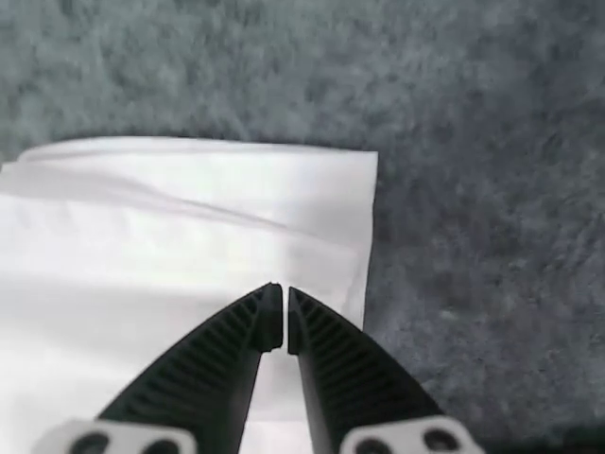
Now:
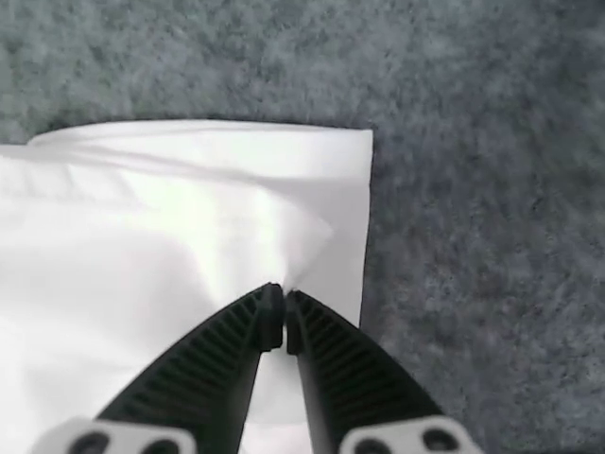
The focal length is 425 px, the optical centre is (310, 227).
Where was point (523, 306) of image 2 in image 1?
[541, 260]
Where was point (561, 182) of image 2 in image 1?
[572, 116]
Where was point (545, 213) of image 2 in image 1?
[558, 152]
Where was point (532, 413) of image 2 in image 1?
[561, 381]
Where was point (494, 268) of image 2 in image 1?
[507, 218]
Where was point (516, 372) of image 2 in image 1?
[539, 335]
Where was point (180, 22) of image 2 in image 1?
out of view
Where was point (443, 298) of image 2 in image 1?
[454, 255]
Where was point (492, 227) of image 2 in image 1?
[501, 172]
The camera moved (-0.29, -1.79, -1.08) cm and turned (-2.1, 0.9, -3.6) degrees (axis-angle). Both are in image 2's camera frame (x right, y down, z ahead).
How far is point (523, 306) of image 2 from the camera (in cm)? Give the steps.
In image 1: (541, 260)
Lens distortion: small
Without the rotation = (541, 260) rotated by (2.1, -0.9, 3.6) degrees = (530, 258)
Shift in y = 258 - 306 = -48 px
Pixels from centre = 258 - 227 = 31 px
Depth = (focal length * move down - pixels from centre * move ahead) / shift = (425 * (-1.79) - 31 * (-1.08)) / (-48) = (-760.75 - (-33.48)) / (-48) = -727.27 / (-48) = 15.2 cm
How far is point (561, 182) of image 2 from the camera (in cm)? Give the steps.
In image 1: (572, 116)
Lens distortion: small
Without the rotation = (572, 116) rotated by (2.1, -0.9, 3.6) degrees = (572, 117)
Shift in y = 117 - 182 = -65 px
Pixels from centre = 117 - 227 = -110 px
Depth = (focal length * move down - pixels from centre * move ahead) / shift = (425 * (-1.79) - (-110) * (-1.08)) / (-65) = (-760.75 - 118.8) / (-65) = -879.55 / (-65) = 13.5 cm
